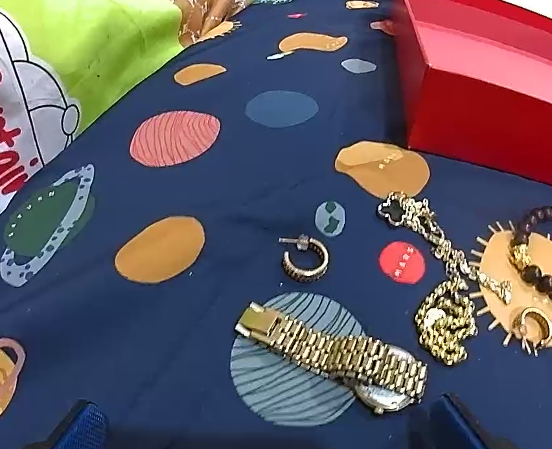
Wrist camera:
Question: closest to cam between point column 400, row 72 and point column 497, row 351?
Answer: point column 497, row 351

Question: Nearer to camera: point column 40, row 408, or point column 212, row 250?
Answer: point column 40, row 408

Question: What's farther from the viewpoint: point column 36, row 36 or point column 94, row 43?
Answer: point column 94, row 43

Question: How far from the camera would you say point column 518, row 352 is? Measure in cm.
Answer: around 12.7 cm

